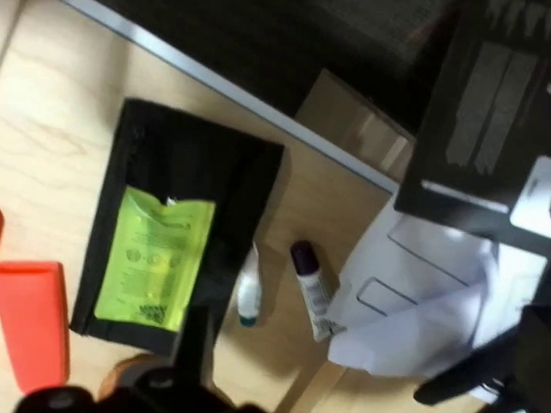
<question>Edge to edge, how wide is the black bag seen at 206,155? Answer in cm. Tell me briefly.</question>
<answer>Approximately 10.3 centimetres.</answer>
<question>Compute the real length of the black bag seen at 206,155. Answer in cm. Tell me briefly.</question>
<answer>I make the black bag seen at 206,155 about 16.5 centimetres.</answer>
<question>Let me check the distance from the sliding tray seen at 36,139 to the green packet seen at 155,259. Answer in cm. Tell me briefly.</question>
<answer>Straight line: 10.4 centimetres.</answer>
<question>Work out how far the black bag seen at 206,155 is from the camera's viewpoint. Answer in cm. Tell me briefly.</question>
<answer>35.1 centimetres from the camera.</answer>
